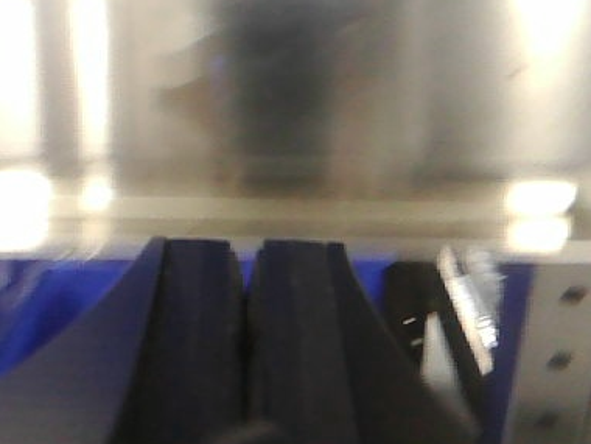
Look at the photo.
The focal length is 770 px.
pixel x=556, y=58 vs pixel x=28, y=371 farther: pixel x=556, y=58
lens-to-pixel x=154, y=436 distance (millimetres): 75
deeper of pixel x=235, y=88 and pixel x=125, y=394: pixel x=235, y=88
pixel x=125, y=394 / pixel x=154, y=436 distance (millimetres): 5
